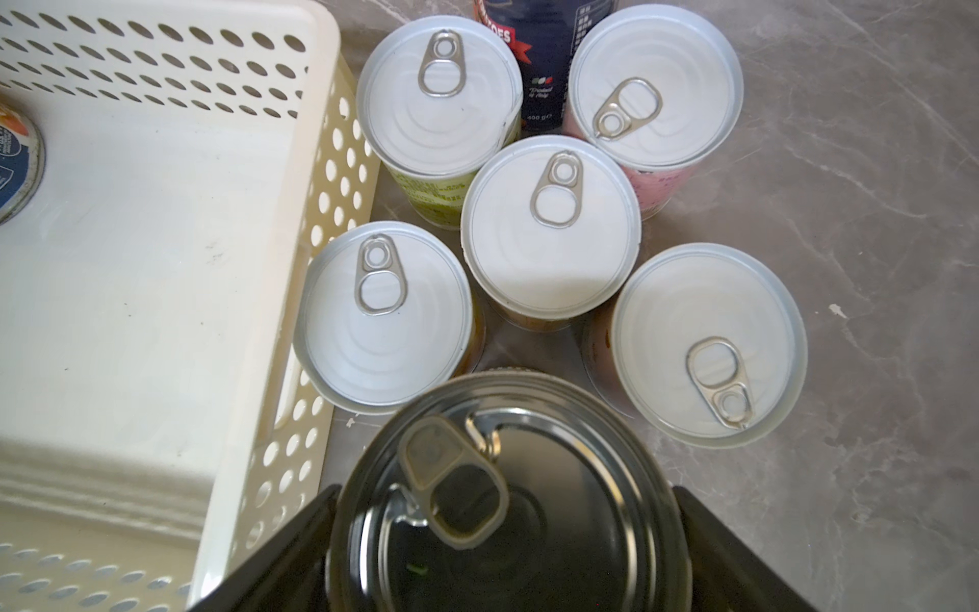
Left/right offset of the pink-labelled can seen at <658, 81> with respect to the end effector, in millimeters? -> Roughly 68 millimeters to the right.
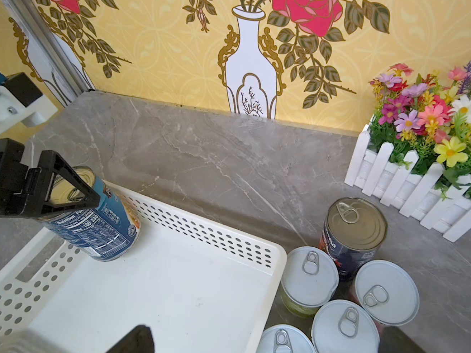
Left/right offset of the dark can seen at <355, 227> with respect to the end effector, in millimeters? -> Roughly 114 millimeters to the right.
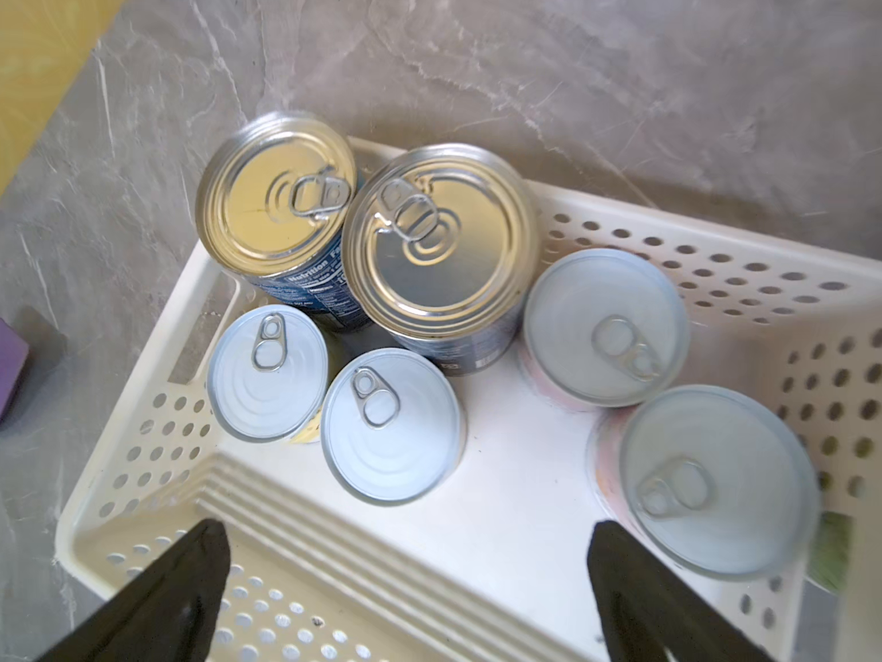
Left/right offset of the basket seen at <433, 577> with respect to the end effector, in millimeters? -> Roughly 18 millimeters to the right.
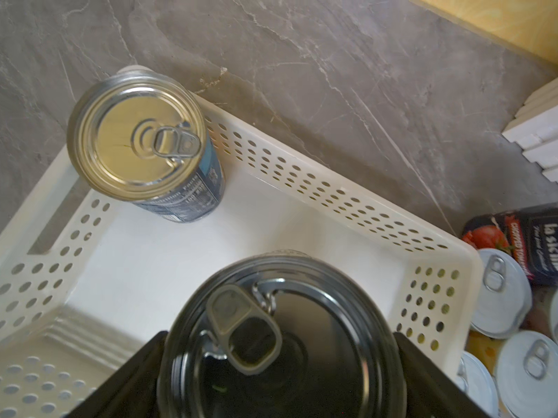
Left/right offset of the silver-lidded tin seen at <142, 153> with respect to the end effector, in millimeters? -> Roughly 91 millimeters to the left.
